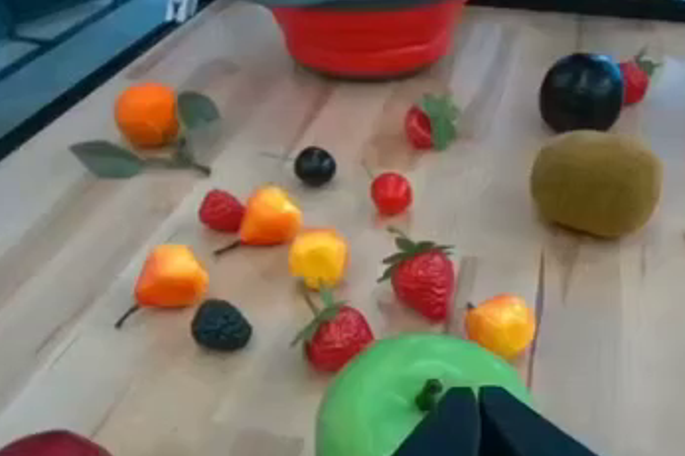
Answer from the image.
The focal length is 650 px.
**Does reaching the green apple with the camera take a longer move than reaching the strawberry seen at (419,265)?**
no

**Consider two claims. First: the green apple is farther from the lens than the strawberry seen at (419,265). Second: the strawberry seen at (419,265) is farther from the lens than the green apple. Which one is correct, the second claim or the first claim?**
the second claim

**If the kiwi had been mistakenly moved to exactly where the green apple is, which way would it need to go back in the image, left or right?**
right

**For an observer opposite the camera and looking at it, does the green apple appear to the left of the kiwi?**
no

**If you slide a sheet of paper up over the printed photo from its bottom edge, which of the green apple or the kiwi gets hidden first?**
the green apple

